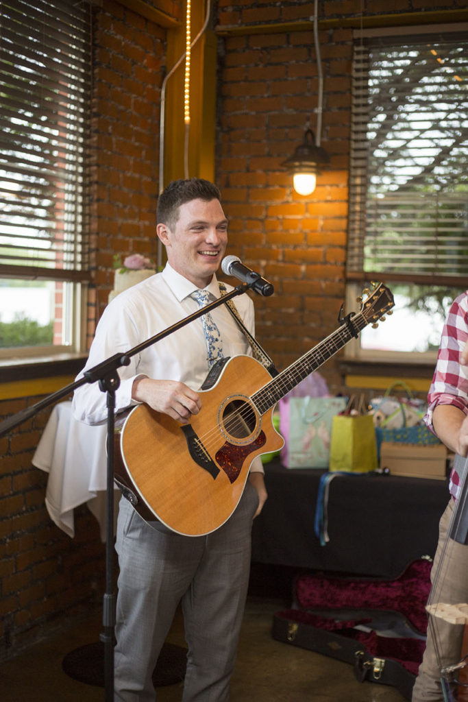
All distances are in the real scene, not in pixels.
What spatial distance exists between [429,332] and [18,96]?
2360 mm

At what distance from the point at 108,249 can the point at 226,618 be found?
6.83ft

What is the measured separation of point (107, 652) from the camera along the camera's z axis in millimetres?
1565

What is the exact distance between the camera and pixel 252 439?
204 centimetres

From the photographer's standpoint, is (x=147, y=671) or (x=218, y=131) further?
(x=218, y=131)

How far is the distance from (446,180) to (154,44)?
168 centimetres

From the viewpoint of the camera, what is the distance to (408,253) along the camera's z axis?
4016mm

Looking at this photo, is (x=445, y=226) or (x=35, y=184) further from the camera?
(x=445, y=226)

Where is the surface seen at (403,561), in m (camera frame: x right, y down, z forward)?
(0.70, 0.87, 3.10)

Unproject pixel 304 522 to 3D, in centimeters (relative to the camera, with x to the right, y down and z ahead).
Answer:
(31, 74, 324)

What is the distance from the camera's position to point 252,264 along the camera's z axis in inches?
165

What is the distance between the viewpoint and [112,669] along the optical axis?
1.59 m

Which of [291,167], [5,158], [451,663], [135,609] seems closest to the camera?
[451,663]

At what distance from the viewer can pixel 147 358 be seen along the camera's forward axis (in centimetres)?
199

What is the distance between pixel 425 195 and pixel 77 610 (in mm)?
2703

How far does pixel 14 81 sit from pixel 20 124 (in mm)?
168

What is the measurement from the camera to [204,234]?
79.6 inches

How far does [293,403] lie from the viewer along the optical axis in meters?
3.27

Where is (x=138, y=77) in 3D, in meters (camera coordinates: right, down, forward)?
(-0.48, -1.39, 3.80)

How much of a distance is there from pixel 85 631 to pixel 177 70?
2807mm

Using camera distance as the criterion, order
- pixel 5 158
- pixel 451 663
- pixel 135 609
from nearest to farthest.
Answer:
pixel 451 663
pixel 135 609
pixel 5 158

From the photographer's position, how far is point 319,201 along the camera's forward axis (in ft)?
13.3

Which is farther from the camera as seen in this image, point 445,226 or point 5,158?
point 445,226
